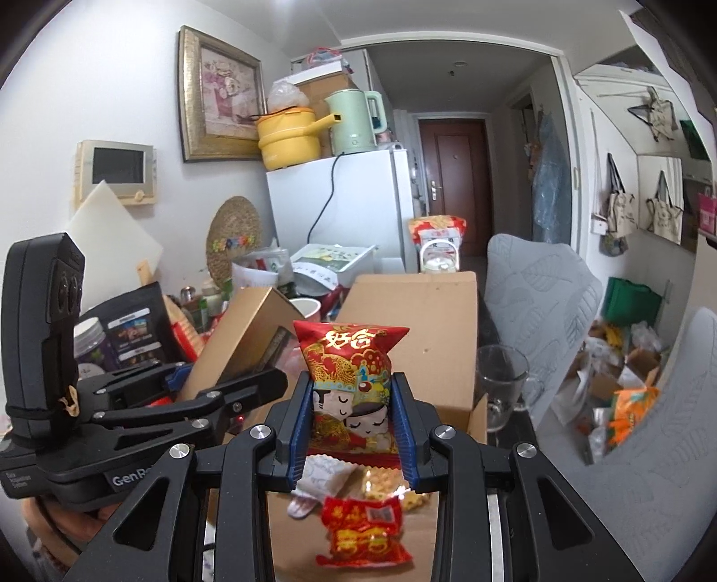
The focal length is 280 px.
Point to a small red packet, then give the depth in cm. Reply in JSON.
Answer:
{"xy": [363, 533], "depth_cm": 21.4}

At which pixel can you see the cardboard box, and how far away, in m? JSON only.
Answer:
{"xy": [430, 322], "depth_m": 0.400}

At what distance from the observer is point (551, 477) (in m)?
0.050

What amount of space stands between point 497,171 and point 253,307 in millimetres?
3658

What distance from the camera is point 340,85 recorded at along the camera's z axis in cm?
83.9

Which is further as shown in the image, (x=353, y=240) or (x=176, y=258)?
(x=353, y=240)

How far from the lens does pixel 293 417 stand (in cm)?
8.5

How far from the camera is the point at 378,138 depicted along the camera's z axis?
882mm

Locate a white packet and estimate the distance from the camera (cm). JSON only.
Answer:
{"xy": [320, 481], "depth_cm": 26.7}

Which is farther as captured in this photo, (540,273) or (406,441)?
(540,273)

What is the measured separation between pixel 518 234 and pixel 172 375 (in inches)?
127.94

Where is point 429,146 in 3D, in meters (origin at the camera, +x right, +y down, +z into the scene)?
(1.021, -2.114, 3.123)

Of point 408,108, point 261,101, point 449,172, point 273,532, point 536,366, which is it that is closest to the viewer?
point 273,532

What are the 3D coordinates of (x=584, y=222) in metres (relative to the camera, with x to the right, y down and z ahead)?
(1.417, -0.514, 1.191)

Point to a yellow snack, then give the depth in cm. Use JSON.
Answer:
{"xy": [386, 481], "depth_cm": 27.1}

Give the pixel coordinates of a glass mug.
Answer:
(502, 380)

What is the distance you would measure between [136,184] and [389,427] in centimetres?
69.1

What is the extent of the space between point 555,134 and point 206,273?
218.8 cm

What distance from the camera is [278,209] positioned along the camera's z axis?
950 millimetres

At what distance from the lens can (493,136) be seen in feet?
8.727

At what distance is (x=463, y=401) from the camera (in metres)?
0.300

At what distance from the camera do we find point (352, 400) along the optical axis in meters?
0.102
